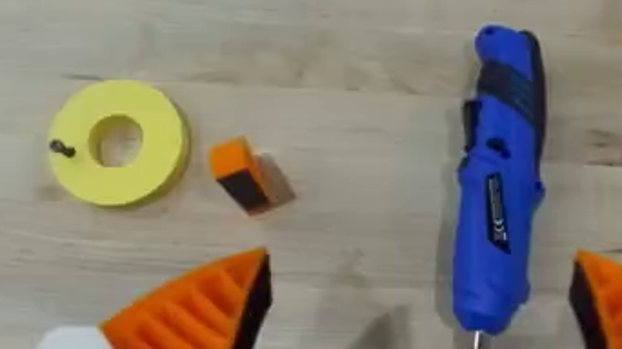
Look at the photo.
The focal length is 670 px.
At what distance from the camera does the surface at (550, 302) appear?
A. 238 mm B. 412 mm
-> B
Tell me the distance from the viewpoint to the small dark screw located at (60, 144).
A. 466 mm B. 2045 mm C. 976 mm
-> A
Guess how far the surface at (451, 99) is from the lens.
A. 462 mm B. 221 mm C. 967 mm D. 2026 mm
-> A
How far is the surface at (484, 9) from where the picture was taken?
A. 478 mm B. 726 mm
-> A
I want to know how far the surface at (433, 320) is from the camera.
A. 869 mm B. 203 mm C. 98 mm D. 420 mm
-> D
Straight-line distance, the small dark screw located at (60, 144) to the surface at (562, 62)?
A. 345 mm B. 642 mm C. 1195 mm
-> A
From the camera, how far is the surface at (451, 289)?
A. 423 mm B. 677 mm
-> A
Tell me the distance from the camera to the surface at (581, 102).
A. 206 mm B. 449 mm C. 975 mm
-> B
